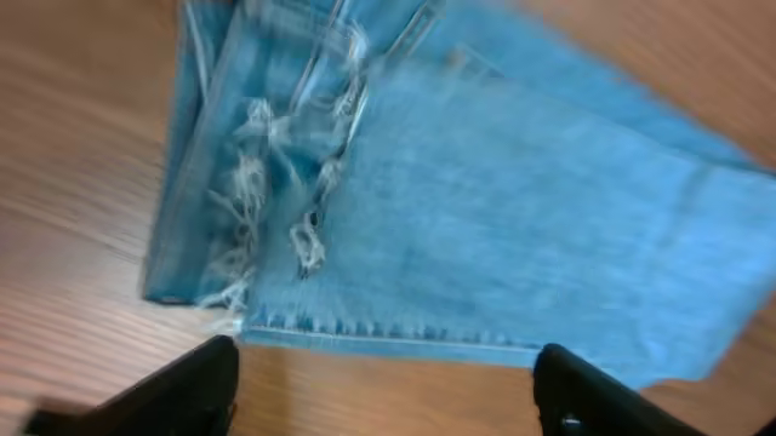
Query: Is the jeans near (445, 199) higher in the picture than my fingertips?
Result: yes
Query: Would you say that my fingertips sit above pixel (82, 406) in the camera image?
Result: yes
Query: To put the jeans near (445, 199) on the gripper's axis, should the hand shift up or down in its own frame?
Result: down
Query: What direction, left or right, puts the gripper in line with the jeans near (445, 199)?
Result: right
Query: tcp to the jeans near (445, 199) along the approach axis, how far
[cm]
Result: approx. 14.5 centimeters
